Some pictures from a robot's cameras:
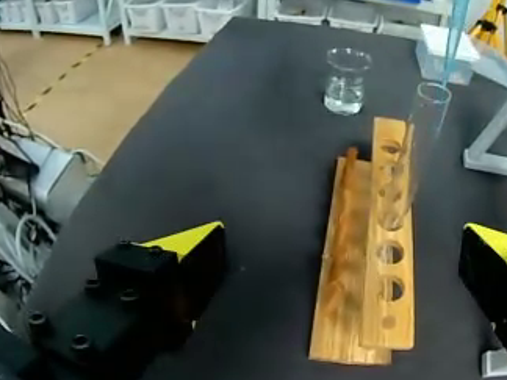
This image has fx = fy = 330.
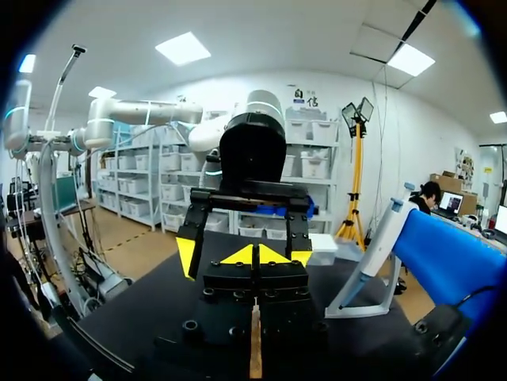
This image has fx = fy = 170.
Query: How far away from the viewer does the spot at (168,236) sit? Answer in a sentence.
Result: The photo places the spot at (168,236) at a depth of 212.6 cm.
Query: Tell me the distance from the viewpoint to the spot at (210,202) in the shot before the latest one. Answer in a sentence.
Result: The photo places the spot at (210,202) in the shot before the latest one at a depth of 38.2 cm.
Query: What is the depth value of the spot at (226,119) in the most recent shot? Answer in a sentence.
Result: The spot at (226,119) in the most recent shot appears at a camera distance of 32.8 cm.
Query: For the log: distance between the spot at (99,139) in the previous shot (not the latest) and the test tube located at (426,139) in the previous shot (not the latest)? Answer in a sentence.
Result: The spot at (99,139) in the previous shot (not the latest) and the test tube located at (426,139) in the previous shot (not the latest) are 174.1 cm apart.
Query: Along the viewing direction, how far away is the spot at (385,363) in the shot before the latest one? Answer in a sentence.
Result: Relative to the camera, the spot at (385,363) in the shot before the latest one sits at a depth of 23.7 cm.
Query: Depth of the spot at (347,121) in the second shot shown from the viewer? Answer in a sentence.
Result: The z-distance from the camera to the spot at (347,121) in the second shot shown is 176.9 cm.
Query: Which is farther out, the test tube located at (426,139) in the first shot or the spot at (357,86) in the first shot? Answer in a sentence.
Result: For the test tube located at (426,139) in the first shot versus the spot at (357,86) in the first shot, the deeper object is the spot at (357,86) in the first shot.
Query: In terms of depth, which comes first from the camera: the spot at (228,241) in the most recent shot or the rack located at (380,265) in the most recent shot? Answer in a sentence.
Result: Comparing the spot at (228,241) in the most recent shot with the rack located at (380,265) in the most recent shot, the nearer to the camera is the rack located at (380,265) in the most recent shot.
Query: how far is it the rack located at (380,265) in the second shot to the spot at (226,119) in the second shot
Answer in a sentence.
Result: The 3D distance between the rack located at (380,265) in the second shot and the spot at (226,119) in the second shot comes to 38.4 cm.
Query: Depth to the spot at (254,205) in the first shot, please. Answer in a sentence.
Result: The estimated depth of the spot at (254,205) in the first shot from the camera is 37.5 cm.
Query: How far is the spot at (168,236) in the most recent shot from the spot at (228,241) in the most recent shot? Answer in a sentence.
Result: distance from the spot at (168,236) in the most recent shot to the spot at (228,241) in the most recent shot is roughly 195.8 cm
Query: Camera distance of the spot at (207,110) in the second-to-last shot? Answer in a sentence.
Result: The camera depth at the spot at (207,110) in the second-to-last shot is 49.4 cm.
